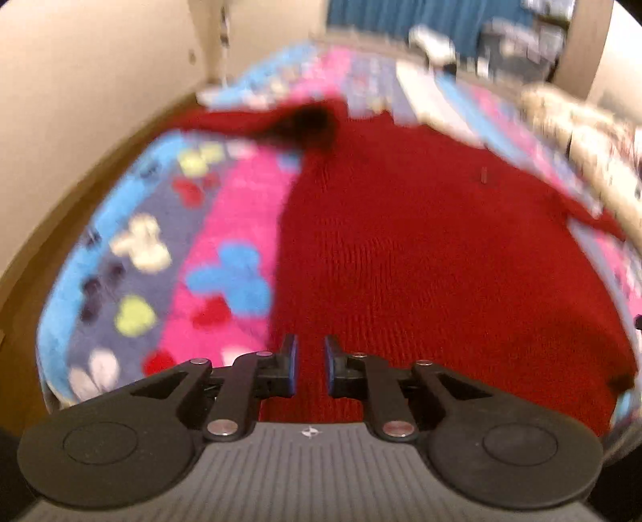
<question>Do you see a red sweater anywhere? Reply YES or NO.</question>
<answer>YES</answer>
<question>Which sits closer to the camera, point column 493, row 330 or point column 149, row 488, in this frame?</question>
<answer>Of point column 493, row 330 and point column 149, row 488, the shallower in depth is point column 149, row 488.</answer>
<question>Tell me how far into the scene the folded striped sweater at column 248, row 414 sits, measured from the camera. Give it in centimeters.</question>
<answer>There isn't a folded striped sweater in this view.</answer>
